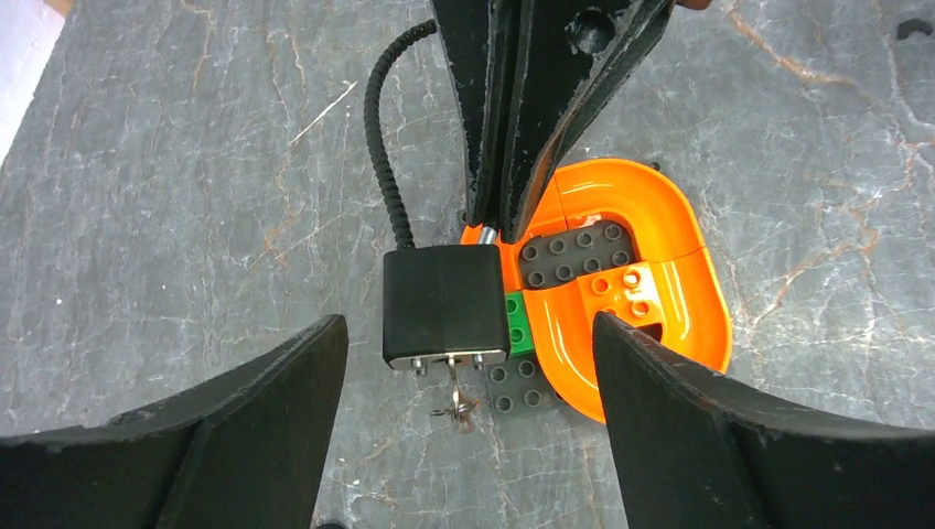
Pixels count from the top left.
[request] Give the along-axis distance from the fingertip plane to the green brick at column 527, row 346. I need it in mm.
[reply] ~44 millimetres
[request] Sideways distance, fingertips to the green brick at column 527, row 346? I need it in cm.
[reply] 2.9 centimetres right
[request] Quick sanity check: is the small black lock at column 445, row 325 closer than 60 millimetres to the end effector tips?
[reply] yep
